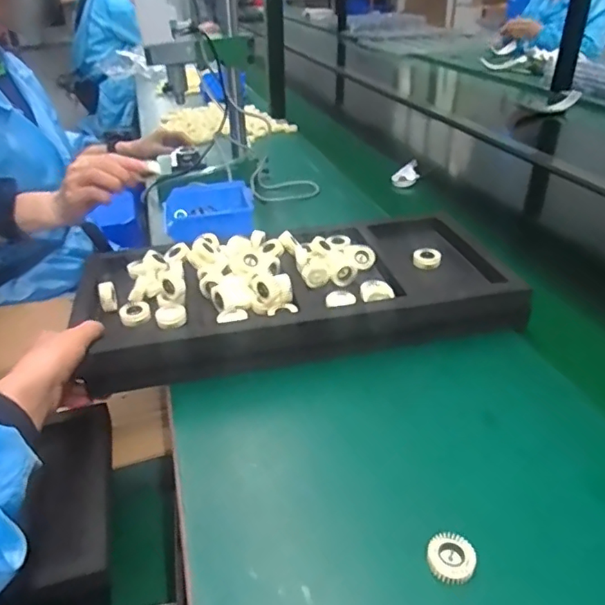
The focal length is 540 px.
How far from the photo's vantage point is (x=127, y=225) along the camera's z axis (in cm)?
187.7

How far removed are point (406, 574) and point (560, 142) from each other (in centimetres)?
159.2

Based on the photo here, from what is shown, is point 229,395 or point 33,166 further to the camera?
point 33,166

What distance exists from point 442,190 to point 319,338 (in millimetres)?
1474

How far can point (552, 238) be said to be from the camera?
190.9cm

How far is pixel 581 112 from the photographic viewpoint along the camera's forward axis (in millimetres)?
1548

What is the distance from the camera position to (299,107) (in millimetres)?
1515

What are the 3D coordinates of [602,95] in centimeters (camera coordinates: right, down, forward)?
(81.5, -56.5, 149.3)

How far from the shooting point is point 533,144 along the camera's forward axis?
1655 mm

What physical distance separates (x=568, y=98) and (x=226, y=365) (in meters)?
1.338

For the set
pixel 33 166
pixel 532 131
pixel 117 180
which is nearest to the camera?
pixel 117 180

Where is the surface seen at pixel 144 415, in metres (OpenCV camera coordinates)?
(-0.203, 0.145, 0.680)

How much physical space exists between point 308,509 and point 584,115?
5.056ft

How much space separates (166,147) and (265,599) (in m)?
1.114

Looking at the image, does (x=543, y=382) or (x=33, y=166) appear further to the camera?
(x=33, y=166)

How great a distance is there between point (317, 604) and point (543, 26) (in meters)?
2.490

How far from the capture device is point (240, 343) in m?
0.532

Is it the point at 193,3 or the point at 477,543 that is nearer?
the point at 477,543

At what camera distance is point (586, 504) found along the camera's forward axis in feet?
1.378

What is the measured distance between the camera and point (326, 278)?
0.620m

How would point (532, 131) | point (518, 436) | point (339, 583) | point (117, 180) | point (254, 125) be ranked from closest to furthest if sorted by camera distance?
point (339, 583) → point (518, 436) → point (117, 180) → point (254, 125) → point (532, 131)

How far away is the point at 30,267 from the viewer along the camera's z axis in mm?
1091

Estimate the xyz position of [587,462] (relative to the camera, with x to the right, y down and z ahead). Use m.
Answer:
(0.241, 0.136, 0.464)
